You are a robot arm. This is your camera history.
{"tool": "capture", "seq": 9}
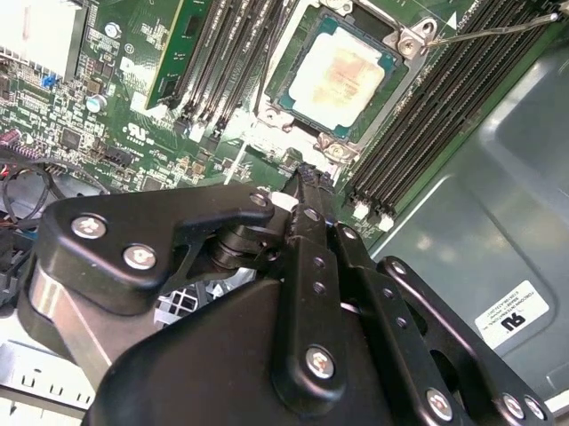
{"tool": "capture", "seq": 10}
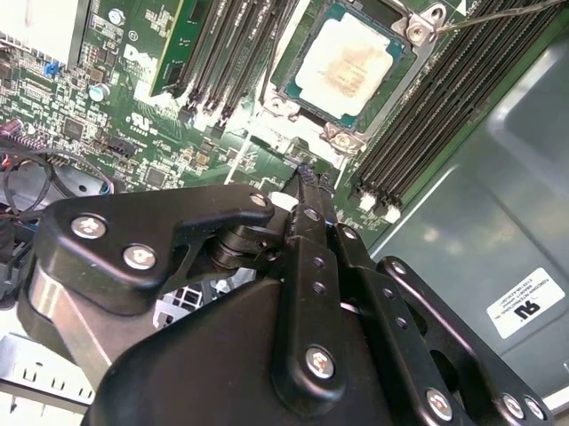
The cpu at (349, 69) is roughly 0.04 metres across.
